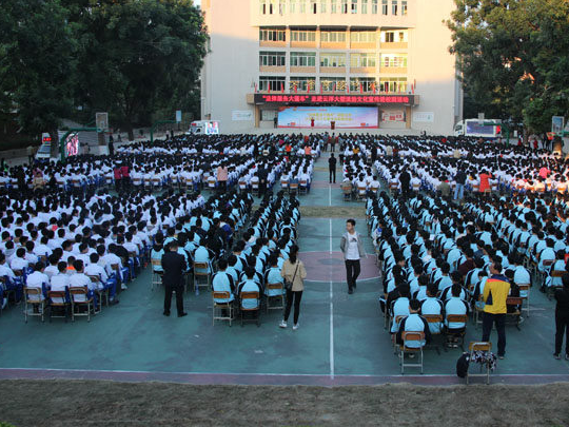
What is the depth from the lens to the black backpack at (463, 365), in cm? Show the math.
Edge pixels: (465, 352), (459, 378)
True size parallel to the image plane ≈ 34.6 cm
Size in the image = √((465 - 459)² + (378 - 352)²) = 27 px
Focal length ≈ 590 px
Depth = focal length × true size / size in the image = 590 × 34.6 / 27 = 756.1 cm
